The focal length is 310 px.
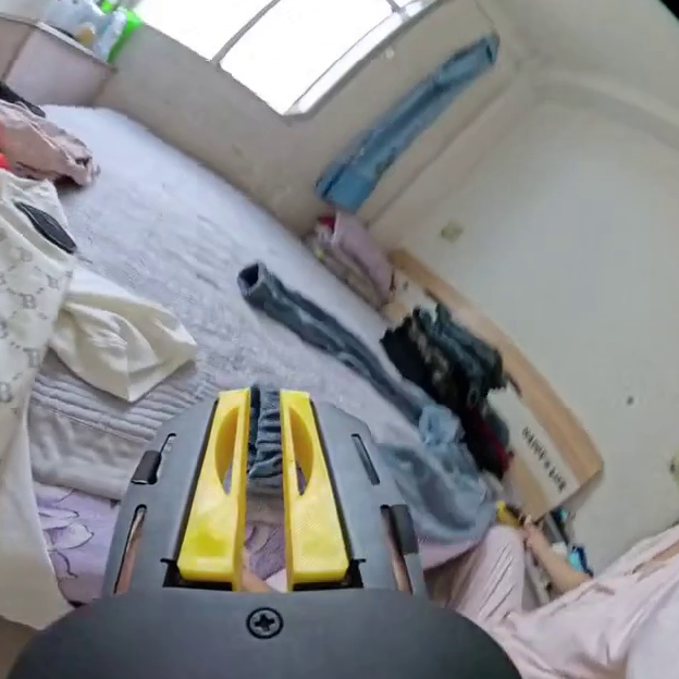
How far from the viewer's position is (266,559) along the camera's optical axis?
0.24 metres

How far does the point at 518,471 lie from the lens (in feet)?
5.50

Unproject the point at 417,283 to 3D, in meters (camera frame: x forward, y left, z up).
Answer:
(2.783, -0.712, 0.511)

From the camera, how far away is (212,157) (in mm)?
2103

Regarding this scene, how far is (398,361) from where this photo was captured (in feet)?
5.14

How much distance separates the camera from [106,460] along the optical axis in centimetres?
18.2

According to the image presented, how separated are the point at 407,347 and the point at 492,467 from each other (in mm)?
846

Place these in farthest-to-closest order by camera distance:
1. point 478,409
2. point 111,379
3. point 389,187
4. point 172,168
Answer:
point 389,187, point 478,409, point 172,168, point 111,379

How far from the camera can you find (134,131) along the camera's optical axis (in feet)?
4.45

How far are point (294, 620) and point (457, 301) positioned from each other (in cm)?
266.6

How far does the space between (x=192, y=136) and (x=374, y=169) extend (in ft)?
4.99

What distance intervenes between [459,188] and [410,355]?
237.2 centimetres

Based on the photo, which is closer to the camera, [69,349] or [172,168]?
[69,349]

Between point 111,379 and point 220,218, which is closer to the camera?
point 111,379

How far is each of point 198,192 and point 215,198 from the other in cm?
20.2

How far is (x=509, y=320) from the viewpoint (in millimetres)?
2172

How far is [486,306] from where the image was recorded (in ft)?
7.65

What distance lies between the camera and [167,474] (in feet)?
0.23

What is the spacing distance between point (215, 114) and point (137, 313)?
2.51 m

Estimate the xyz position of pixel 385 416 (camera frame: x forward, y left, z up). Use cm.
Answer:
(82.7, -13.1, -20.5)

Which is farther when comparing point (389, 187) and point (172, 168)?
point (389, 187)

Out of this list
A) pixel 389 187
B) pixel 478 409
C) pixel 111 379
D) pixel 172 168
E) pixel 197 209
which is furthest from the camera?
pixel 389 187

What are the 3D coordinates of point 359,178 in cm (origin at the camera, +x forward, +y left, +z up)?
(253.1, -22.2, 138.8)
